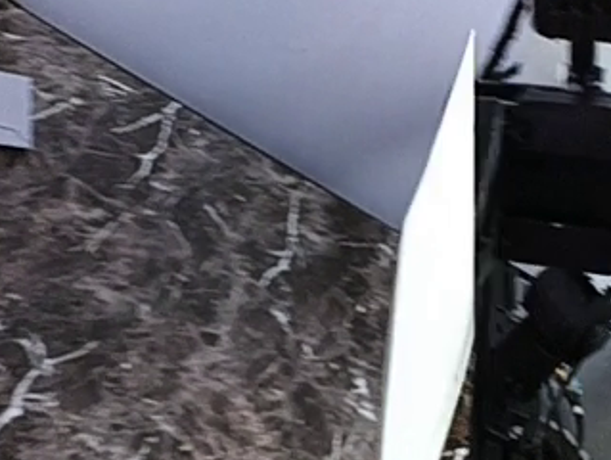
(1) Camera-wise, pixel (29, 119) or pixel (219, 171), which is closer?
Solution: Pixel (29, 119).
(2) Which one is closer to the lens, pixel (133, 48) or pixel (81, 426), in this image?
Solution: Pixel (81, 426).
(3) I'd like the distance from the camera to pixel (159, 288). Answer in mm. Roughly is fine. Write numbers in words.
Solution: Five hundred twenty-two millimetres.
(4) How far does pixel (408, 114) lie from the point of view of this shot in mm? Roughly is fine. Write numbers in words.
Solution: Seven hundred fifty-six millimetres.
